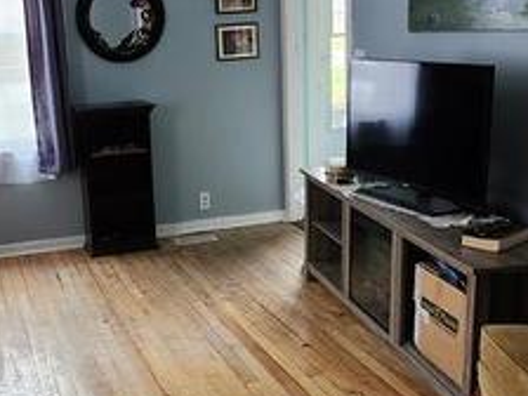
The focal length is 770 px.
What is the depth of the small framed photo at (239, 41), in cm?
494.1
